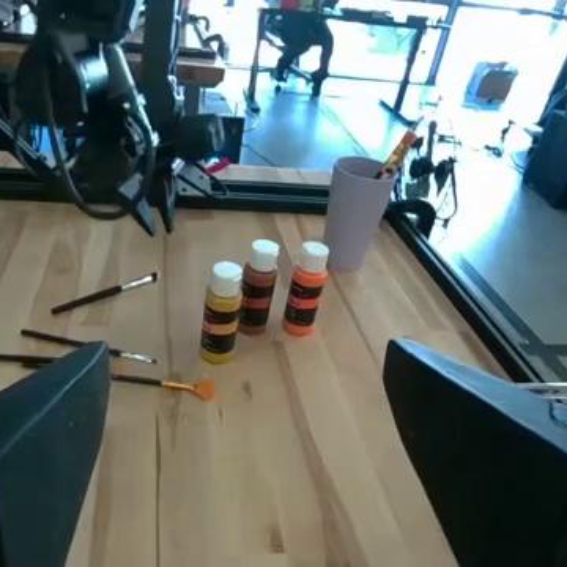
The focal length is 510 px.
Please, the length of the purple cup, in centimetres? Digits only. 14.1
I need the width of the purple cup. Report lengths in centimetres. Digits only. 6.5
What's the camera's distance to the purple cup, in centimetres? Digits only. 60.6
